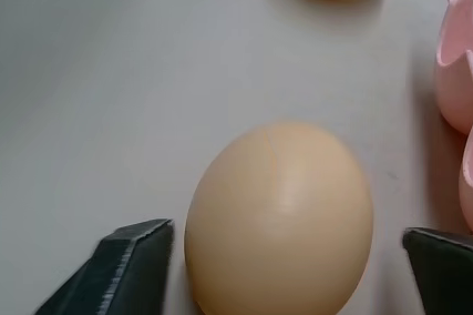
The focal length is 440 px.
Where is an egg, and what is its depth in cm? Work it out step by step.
Location: (279, 224)
Edges: (190, 204), (366, 263)
Span in the image = sqrt((366 - 190)^2 + (263 - 204)^2) = 186 px
Physical span ≈ 3.8 cm
Depth = focal length * physical span / span in the image = 440 * 3.8 / 186 = 9.0 cm
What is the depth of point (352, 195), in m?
0.09
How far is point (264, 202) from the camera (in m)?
0.09
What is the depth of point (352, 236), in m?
0.09
